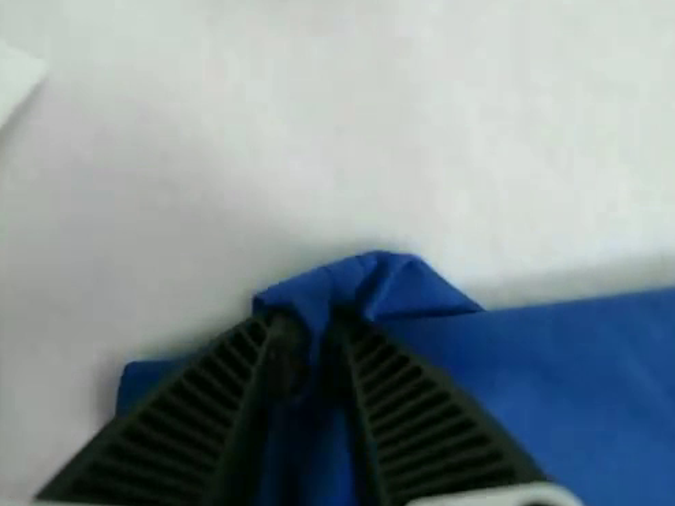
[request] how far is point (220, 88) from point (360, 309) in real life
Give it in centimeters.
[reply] About 4.9cm
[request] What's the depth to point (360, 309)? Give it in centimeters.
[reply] About 12.0cm
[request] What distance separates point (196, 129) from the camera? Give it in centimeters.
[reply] About 11.0cm
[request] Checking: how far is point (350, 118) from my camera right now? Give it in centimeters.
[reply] About 11.0cm
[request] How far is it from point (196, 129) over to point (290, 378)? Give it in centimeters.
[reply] About 5.0cm
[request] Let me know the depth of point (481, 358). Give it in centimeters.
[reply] About 12.3cm
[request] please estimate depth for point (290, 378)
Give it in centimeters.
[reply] About 12.0cm
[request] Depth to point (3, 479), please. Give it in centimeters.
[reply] About 12.7cm
